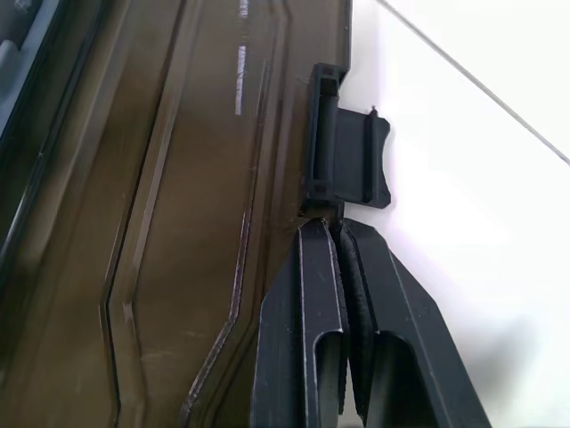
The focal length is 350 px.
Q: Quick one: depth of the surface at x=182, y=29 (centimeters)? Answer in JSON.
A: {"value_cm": 12.2}
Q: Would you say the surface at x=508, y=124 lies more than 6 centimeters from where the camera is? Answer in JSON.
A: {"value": true}
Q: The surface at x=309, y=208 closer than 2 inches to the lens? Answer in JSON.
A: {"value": false}
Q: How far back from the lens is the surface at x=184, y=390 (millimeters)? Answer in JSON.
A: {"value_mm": 82}
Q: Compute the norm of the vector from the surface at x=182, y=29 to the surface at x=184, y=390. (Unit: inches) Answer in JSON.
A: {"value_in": 4.5}
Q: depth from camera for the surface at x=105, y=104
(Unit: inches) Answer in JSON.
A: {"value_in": 4.3}
